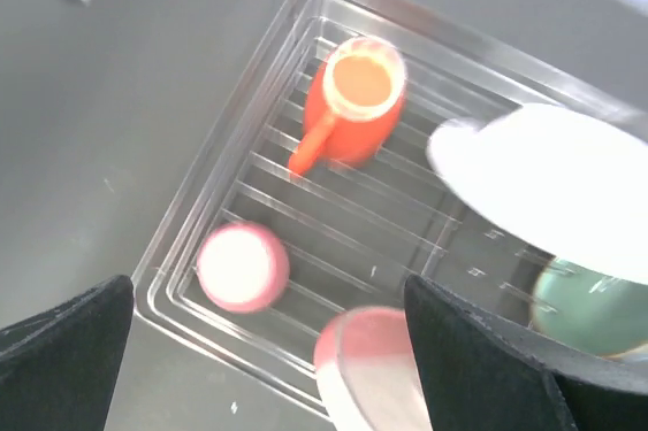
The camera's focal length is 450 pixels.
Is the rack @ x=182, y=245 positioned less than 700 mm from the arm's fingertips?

yes

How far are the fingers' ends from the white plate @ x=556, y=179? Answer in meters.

0.243 m

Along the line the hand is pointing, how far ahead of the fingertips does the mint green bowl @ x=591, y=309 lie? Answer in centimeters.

9.9 cm

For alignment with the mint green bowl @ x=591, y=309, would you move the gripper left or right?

right

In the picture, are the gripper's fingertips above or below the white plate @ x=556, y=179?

below

